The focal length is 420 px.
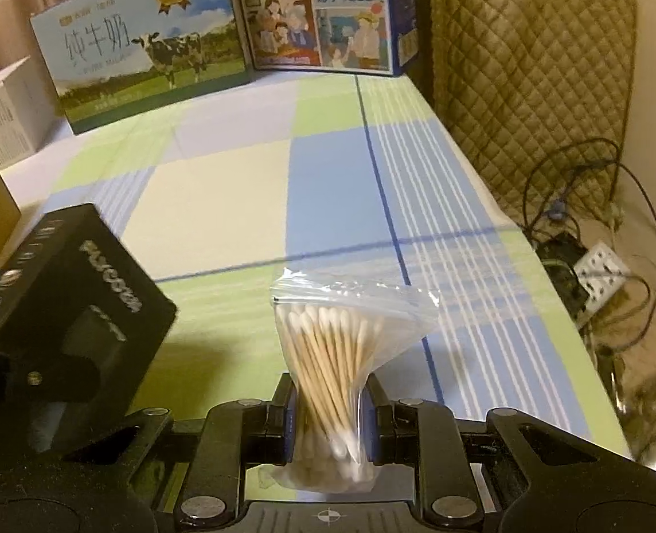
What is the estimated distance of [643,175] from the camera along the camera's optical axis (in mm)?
632

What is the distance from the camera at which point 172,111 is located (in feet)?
1.710

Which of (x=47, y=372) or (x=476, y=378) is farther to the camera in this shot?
(x=476, y=378)

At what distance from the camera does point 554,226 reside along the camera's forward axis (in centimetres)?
72.3

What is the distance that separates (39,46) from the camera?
42.6cm

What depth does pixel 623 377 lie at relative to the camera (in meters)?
0.367

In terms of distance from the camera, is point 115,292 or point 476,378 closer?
point 115,292

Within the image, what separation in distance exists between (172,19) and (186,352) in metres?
0.440

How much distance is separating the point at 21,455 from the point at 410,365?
19.2 cm

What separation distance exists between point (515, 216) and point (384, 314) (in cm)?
66.4

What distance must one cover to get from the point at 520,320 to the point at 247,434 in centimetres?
19.5

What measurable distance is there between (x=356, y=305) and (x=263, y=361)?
10.1 cm

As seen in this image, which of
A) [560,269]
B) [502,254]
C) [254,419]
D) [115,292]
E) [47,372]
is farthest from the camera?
[560,269]

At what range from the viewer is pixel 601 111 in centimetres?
62.4

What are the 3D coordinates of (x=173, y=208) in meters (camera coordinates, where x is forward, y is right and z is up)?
(0.357, -0.135, 0.051)

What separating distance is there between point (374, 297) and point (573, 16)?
67.8cm

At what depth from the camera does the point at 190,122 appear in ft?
1.584

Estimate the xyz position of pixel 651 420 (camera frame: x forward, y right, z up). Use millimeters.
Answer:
(308, 315, -146)

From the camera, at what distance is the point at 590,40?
0.545 meters

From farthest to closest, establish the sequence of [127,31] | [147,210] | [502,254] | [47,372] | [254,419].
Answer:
[127,31]
[147,210]
[502,254]
[47,372]
[254,419]

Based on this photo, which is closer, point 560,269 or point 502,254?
point 502,254

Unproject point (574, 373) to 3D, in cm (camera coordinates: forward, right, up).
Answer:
(20.1, 13.5, -5.8)

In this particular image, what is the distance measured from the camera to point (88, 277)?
0.161 m
